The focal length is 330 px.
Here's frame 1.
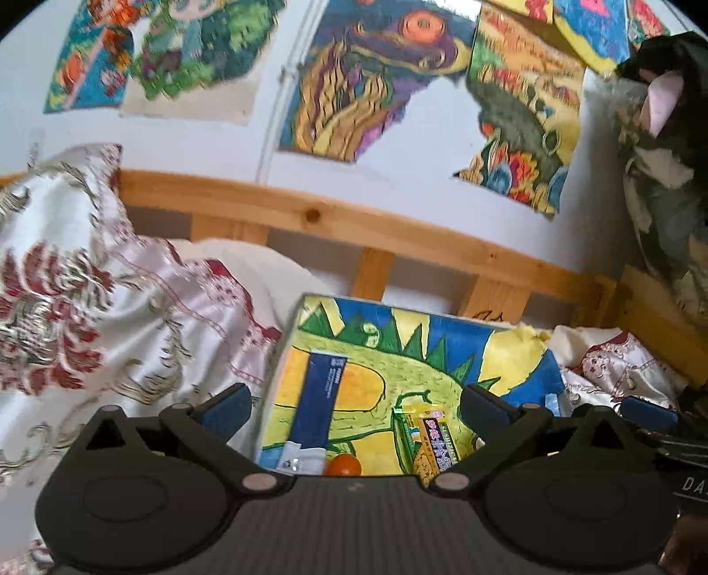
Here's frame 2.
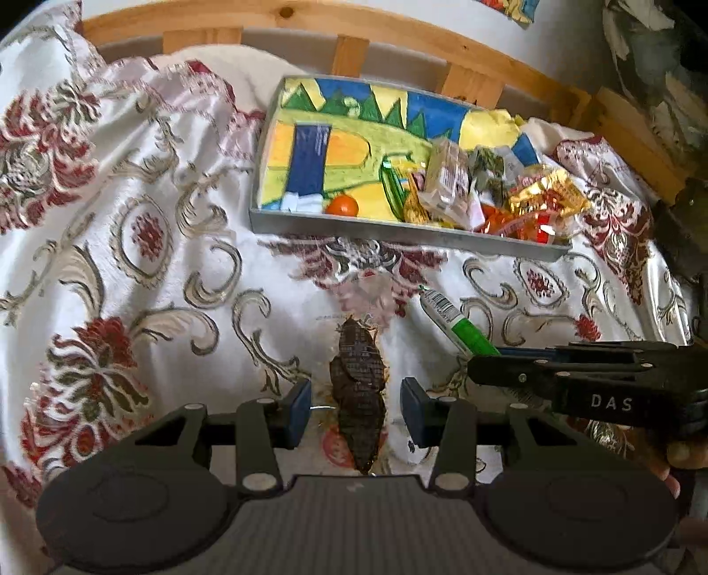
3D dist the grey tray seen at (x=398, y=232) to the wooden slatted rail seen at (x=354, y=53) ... 32.7 centimeters
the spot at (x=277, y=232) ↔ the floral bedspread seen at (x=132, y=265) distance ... 12.9 centimeters
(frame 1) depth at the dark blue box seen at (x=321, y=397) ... 32.9 centimeters
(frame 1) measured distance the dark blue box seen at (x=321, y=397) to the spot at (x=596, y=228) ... 65.2 centimeters
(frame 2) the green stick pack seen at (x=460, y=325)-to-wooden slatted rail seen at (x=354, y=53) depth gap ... 17.5 centimeters
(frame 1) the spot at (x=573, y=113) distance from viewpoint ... 45.5 centimeters
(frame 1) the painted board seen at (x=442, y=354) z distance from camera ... 41.9 centimeters
